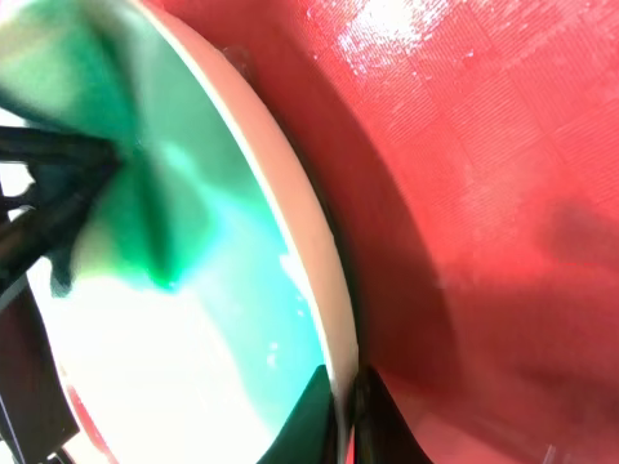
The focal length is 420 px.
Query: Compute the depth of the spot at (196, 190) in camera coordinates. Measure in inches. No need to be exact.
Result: 5 inches
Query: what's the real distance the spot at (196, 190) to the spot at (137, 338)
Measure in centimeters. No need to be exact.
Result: 9 centimeters
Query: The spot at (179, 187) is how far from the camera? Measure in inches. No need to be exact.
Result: 5 inches
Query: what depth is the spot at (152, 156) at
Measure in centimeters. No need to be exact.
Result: 13 centimeters
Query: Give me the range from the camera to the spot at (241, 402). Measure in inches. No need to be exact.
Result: 6 inches
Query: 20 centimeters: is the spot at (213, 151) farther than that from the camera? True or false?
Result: False
